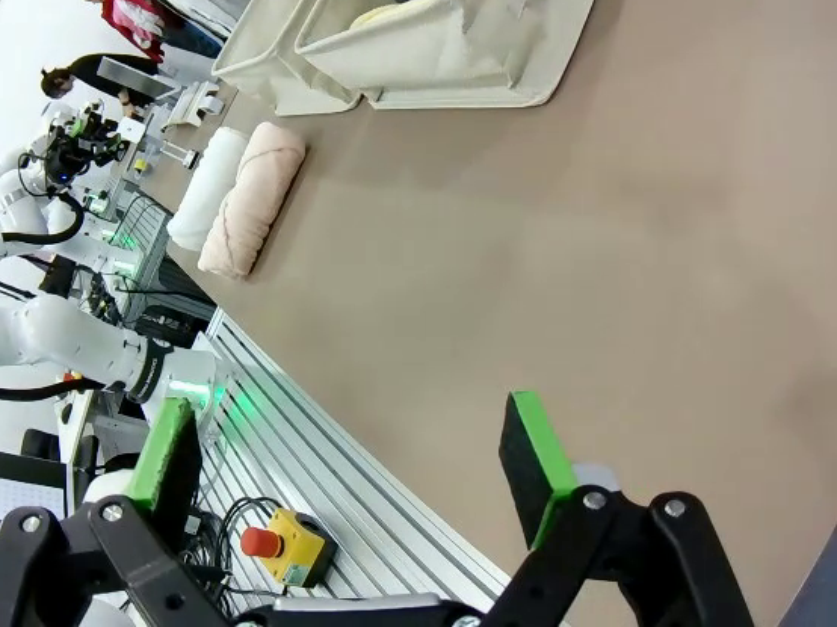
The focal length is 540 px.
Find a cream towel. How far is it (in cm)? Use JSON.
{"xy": [274, 154], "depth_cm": 68.6}
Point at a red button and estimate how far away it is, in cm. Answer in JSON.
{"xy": [257, 543], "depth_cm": 59.5}
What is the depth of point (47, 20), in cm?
355.1
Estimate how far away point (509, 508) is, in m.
0.31
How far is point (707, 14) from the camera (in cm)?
30.0
